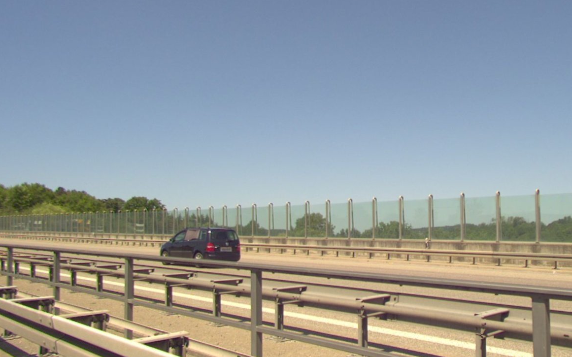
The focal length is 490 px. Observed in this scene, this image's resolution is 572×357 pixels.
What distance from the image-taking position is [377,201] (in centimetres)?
2960

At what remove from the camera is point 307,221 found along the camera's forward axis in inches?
1333

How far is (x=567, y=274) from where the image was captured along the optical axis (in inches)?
731

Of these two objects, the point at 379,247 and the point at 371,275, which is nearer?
the point at 371,275

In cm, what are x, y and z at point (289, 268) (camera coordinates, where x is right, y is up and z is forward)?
(20, -371, 2078)

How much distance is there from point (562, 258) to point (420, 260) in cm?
810

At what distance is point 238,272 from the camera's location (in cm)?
1812

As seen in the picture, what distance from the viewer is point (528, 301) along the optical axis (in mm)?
10106

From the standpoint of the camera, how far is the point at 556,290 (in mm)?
12413

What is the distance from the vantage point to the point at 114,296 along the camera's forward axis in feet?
33.2

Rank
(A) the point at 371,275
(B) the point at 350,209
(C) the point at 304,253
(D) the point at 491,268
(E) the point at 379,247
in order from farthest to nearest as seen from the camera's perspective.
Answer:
(C) the point at 304,253 → (B) the point at 350,209 → (E) the point at 379,247 → (D) the point at 491,268 → (A) the point at 371,275

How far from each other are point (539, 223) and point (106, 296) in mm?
19308

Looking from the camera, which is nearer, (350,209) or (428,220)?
(428,220)

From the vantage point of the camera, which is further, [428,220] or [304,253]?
[304,253]

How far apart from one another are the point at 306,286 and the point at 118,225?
47.3m

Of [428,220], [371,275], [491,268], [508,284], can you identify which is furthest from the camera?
[428,220]

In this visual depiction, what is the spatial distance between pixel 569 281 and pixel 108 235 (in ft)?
171

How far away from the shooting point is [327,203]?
32.4m

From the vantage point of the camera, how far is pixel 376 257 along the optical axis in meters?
28.8

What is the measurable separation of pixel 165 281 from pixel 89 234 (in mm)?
58856

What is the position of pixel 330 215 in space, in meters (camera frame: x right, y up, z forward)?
(2.96, -2.38, 32.45)

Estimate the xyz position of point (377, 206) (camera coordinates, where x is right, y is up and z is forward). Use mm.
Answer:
(5577, -1615, 29602)

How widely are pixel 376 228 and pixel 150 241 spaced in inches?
1113
